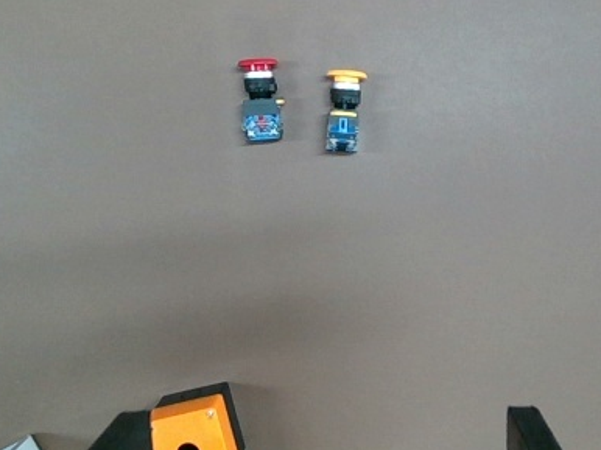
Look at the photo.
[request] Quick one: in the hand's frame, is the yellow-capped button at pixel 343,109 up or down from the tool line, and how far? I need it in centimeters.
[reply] up: 9.7 cm
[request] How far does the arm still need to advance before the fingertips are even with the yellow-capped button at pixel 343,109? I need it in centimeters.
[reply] 42.0 cm
